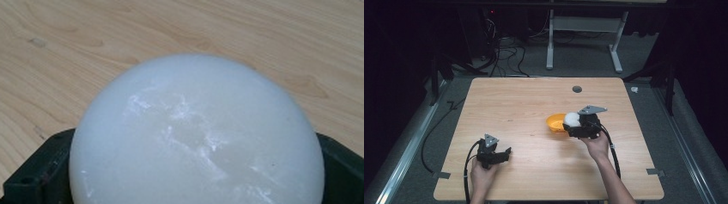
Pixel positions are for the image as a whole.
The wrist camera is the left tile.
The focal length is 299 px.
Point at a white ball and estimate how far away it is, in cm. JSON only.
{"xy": [196, 171], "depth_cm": 6.7}
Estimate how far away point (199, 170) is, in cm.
6.7
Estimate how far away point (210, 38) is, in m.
0.31
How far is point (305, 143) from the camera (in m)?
0.07
